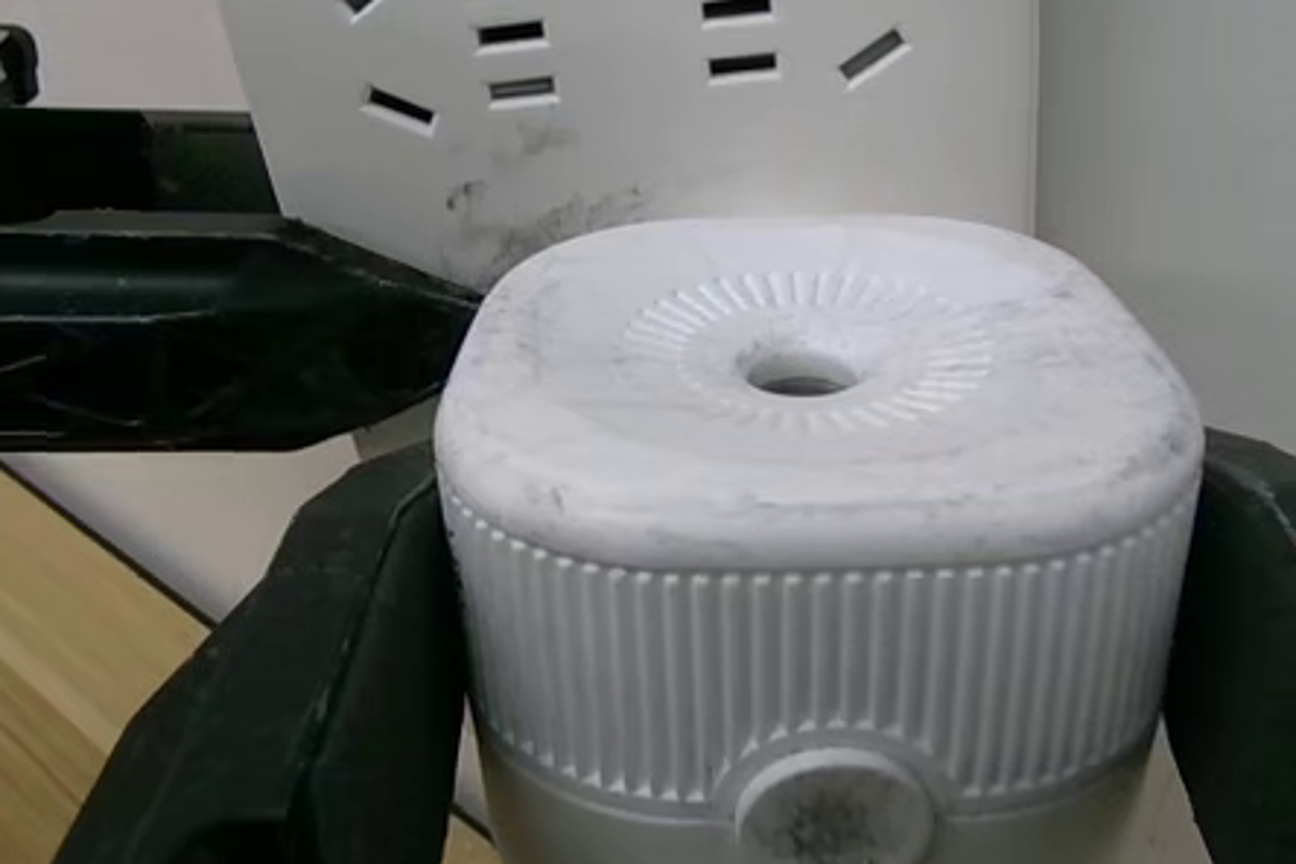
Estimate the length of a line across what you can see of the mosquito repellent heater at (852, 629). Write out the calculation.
True size ≈ 4.9 cm
Opposite edges: (465, 629), (1174, 629)
Size in the image = 1174 - 465 = 709 px
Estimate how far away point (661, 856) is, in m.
0.077
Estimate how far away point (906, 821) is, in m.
0.075
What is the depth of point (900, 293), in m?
0.101
